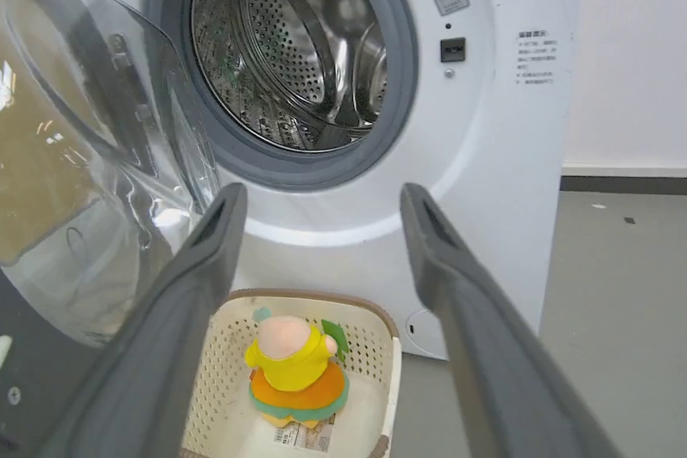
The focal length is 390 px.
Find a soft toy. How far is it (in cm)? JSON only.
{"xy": [298, 390], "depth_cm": 53.0}
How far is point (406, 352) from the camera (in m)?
0.621
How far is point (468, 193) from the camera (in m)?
0.415
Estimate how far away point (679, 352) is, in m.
0.540
